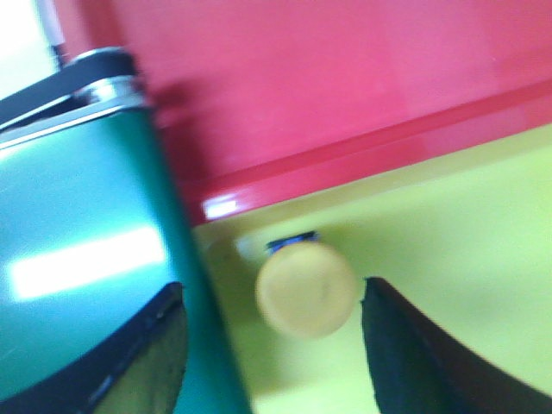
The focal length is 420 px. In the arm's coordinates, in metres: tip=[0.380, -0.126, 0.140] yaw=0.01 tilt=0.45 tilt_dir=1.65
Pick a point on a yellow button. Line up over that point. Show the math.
Yellow button: at (307, 284)
Where the gripper would land: (287, 291)
Offset right in the image ≈ 0.008 m
Offset up in the image ≈ 0.003 m
Image right, in the arm's axes = (cos(yaw), sin(yaw)) = (cos(0.01), sin(0.01)) = (1.000, 0.010)
Image up, in the arm's axes = (-sin(yaw), cos(yaw)) = (-0.010, 1.000)
Move = offset right × image right + offset up × image up = 0.008 × (1.000, 0.010) + 0.003 × (-0.010, 1.000) = (0.008, 0.003) m
Target = tip + move = (0.380, -0.126) + (0.008, 0.003) = (0.388, -0.123) m
Distance to move = √(0.008² + 0.003²) = 0.009 m
Already lined up (within 0.02 m)? 0.009 < 0.02, so yes
